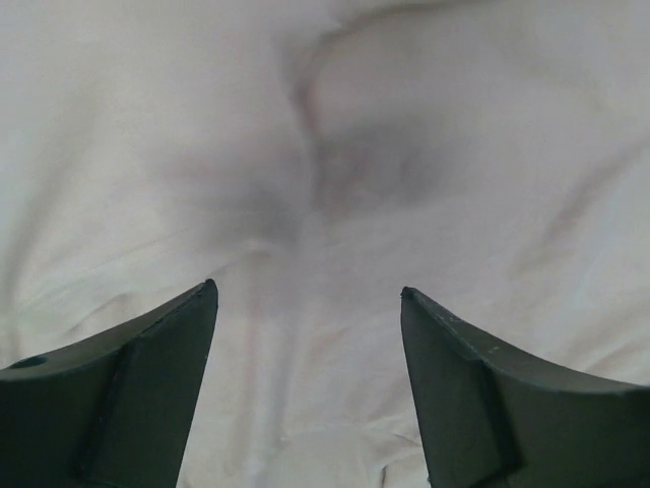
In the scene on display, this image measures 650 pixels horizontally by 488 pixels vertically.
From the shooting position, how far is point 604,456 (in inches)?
1.83

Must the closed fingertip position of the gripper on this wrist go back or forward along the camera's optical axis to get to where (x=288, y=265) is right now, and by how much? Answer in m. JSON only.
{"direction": "forward", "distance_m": 0.061}

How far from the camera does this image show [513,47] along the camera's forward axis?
6.90 inches

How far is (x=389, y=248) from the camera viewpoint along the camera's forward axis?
21.4cm

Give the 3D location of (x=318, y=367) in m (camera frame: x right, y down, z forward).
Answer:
(-0.003, 0.075, 0.246)

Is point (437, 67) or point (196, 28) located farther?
point (437, 67)

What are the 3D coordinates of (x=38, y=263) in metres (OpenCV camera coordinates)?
(-0.140, 0.008, 0.193)

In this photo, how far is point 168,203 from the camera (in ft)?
0.618

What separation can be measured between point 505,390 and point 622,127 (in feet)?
0.664

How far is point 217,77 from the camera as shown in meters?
0.162

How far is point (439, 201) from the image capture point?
0.673 feet

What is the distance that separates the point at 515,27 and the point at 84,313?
250 mm

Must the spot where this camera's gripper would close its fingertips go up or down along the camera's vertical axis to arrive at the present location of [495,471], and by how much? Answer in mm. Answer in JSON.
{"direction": "down", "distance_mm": 23}

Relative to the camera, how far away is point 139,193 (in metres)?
0.185

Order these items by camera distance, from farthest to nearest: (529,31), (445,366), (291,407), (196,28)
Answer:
(291,407) → (529,31) → (196,28) → (445,366)

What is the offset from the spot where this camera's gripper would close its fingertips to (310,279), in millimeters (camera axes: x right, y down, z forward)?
(-1, 0, 67)

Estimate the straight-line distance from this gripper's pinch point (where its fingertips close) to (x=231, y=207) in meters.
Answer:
0.068

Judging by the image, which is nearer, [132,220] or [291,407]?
[132,220]

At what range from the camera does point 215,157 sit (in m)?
0.180

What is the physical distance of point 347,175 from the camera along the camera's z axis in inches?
7.55

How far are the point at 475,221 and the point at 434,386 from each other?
5.12 inches

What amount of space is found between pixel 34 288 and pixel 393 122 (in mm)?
195

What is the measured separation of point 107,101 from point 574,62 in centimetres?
20.8

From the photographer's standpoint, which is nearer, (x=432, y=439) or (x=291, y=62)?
(x=432, y=439)

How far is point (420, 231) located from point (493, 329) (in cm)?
9.2

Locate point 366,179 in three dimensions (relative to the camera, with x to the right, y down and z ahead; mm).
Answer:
(21, -33, 194)

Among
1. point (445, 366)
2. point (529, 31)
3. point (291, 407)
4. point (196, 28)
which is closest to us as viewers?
point (445, 366)
